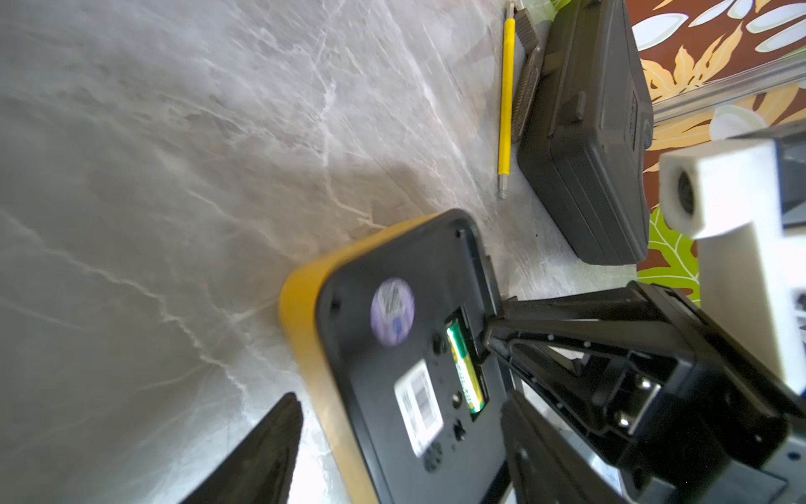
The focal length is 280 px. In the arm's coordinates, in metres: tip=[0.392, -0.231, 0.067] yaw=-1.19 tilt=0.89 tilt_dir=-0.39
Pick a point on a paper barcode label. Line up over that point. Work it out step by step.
Paper barcode label: at (415, 396)
Spot straight below the gripper: (373, 395)
Offset right in the picture ≈ 0.022 m
Offset up in the picture ≈ -0.006 m
Picture right, in the arm's axes = (cos(yaw), sin(yaw)) = (cos(-1.19), sin(-1.19)) = (0.372, -0.928)
Picture up, in the arm's axes = (-sin(yaw), cos(yaw)) = (0.928, 0.372)
Move = offset right * picture right + offset up * picture up = 0.022 * (0.372, -0.928) + (-0.006) * (0.928, 0.372) = (0.003, -0.023) m
New position = tip + move = (0.392, -0.231) + (0.003, -0.023) = (0.395, -0.254) m
Length of the move = sqrt(0.003^2 + (-0.023)^2) = 0.023 m
Lined up already (within 0.02 m)? 0.023 >= 0.02, so no
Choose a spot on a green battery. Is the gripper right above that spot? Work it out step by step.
Green battery: at (471, 385)
Spot straight below the gripper: (373, 395)
Offset right in the picture ≈ 0.062 m
Offset up in the picture ≈ -0.010 m (measured in the arm's xy plane; from this camera angle, the point appears above the landing spot)
Picture right, in the arm's axes = (cos(yaw), sin(yaw)) = (cos(-1.19), sin(-1.19)) = (0.372, -0.928)
Picture up, in the arm's axes = (-sin(yaw), cos(yaw)) = (0.928, 0.372)
Move = offset right * picture right + offset up * picture up = 0.062 * (0.372, -0.928) + (-0.010) * (0.928, 0.372) = (0.014, -0.061) m
New position = tip + move = (0.392, -0.231) + (0.014, -0.061) = (0.406, -0.292) m
Length of the move = sqrt(0.014^2 + (-0.061)^2) = 0.063 m
Lined up (within 0.02 m)? 0.063 >= 0.02, so no
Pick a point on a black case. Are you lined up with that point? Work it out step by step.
Black case: at (586, 140)
Spot straight below the gripper: (373, 395)
Offset right in the picture ≈ 0.179 m
Offset up in the picture ≈ 0.144 m
Picture right, in the arm's axes = (cos(yaw), sin(yaw)) = (cos(-1.19), sin(-1.19)) = (0.372, -0.928)
Picture up, in the arm's axes = (-sin(yaw), cos(yaw)) = (0.928, 0.372)
Move = offset right * picture right + offset up * picture up = 0.179 * (0.372, -0.928) + 0.144 * (0.928, 0.372) = (0.200, -0.113) m
New position = tip + move = (0.392, -0.231) + (0.200, -0.113) = (0.592, -0.344) m
Length of the move = sqrt(0.200^2 + (-0.113)^2) = 0.230 m
Lined up (within 0.02 m)? 0.230 >= 0.02, so no
